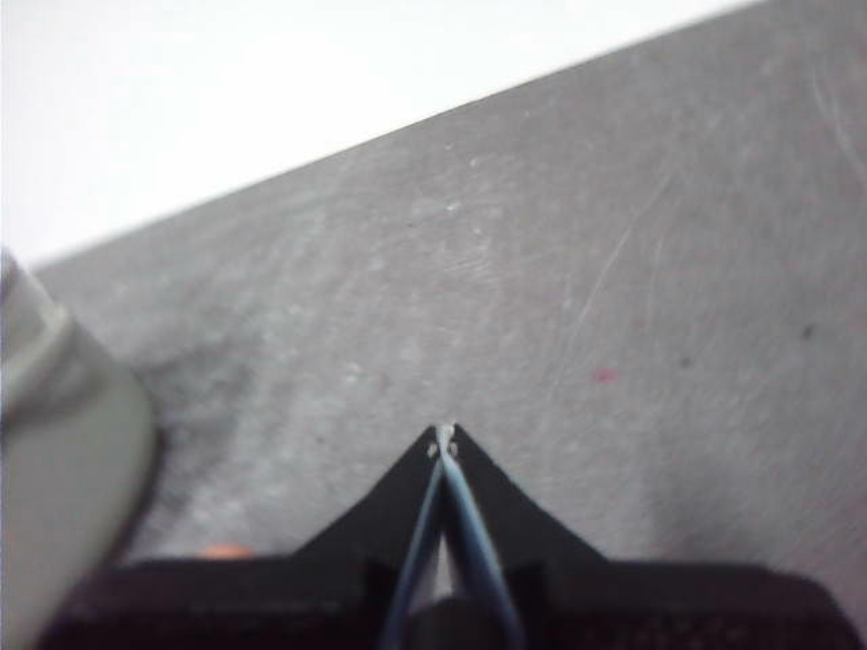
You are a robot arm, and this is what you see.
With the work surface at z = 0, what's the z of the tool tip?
11.6 cm.

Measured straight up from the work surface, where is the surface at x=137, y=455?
3.1 cm.

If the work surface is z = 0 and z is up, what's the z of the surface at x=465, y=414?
0.0 cm.

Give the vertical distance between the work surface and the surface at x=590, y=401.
0.0 cm.

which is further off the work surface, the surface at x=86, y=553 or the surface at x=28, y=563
The surface at x=28, y=563.

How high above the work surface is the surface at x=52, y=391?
9.9 cm.

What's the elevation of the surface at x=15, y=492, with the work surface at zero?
7.5 cm.

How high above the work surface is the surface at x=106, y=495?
3.7 cm.

